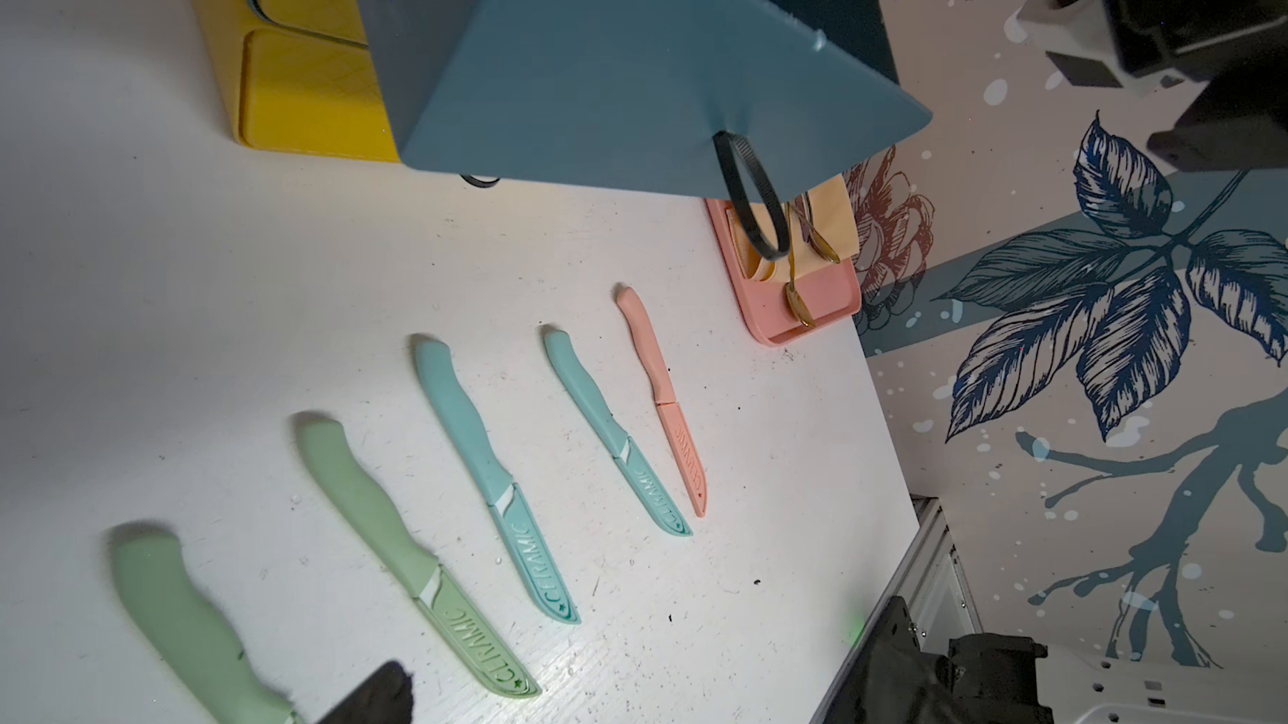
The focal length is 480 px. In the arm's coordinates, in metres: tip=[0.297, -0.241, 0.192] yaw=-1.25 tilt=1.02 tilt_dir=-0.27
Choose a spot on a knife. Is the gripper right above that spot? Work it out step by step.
Knife: pixel (581, 386)
Going straight down, the gripper lands at: (384, 620)
Offset right in the image ≈ 0.095 m
Offset up in the image ≈ 0.128 m
Image right, in the arm's axes = (cos(yaw), sin(yaw)) = (cos(-1.25), sin(-1.25)) = (0.315, -0.949)
Image up, in the arm's axes = (-sin(yaw), cos(yaw)) = (0.949, 0.315)
Move = offset right × image right + offset up × image up = 0.095 × (0.315, -0.949) + 0.128 × (0.949, 0.315) = (0.151, -0.050) m
Goal = tip + move = (0.297, -0.241) + (0.151, -0.050) = (0.448, -0.291) m
Length of the move = √(0.151² + (-0.050)²) = 0.159 m
Lined up (within 0.02 m)? 0.159 ≥ 0.02, so no
